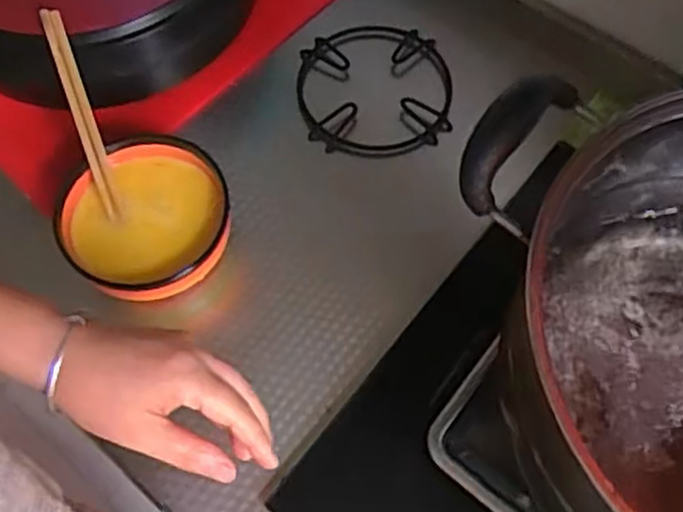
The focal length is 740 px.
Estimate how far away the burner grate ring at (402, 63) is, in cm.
72.4
